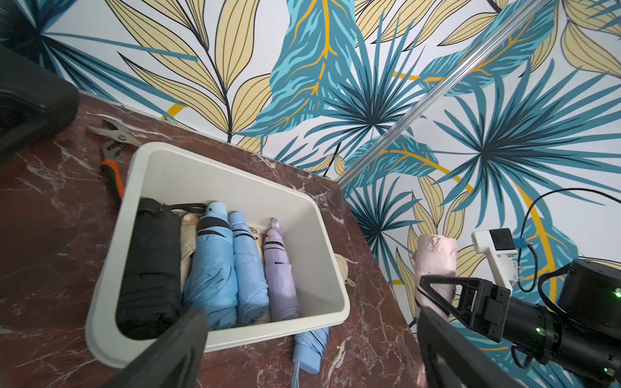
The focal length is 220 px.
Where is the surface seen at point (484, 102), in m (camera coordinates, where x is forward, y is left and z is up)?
(0.693, -0.552, 0.273)

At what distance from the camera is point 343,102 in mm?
688

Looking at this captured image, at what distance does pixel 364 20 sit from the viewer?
0.52 m

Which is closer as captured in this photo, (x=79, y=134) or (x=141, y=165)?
(x=141, y=165)

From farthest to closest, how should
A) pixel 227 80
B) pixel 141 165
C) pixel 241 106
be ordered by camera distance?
pixel 241 106
pixel 227 80
pixel 141 165

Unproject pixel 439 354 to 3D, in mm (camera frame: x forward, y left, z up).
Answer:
(80, -47, -55)

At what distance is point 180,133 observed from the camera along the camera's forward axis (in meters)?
0.50

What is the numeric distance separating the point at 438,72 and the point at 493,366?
89.0 cm

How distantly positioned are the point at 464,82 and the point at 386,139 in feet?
0.99

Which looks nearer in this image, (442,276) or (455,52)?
(442,276)

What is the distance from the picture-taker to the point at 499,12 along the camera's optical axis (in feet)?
2.14

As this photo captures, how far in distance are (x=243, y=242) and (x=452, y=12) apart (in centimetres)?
77.4

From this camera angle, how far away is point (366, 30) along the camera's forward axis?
1.787ft

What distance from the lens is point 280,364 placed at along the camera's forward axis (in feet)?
1.19

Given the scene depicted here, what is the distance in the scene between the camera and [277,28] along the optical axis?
467 millimetres

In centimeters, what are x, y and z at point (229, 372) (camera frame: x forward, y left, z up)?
(30.7, 11.4, -23.5)

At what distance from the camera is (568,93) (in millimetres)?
569

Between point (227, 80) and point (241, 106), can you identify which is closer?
point (227, 80)

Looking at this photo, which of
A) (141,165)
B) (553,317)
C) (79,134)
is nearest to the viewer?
(141,165)

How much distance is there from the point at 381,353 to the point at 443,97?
79.4cm

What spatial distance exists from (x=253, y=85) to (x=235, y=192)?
0.31 m

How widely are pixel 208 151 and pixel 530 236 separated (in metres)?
0.85

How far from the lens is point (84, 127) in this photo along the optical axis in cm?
36.0
